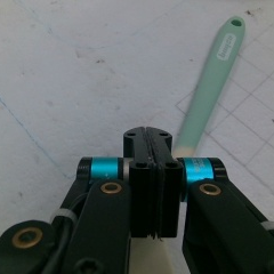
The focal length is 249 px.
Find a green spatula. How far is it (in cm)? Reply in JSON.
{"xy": [212, 86], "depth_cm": 14.0}
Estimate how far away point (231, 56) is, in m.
0.150
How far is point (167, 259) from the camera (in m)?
0.106
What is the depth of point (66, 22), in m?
0.169
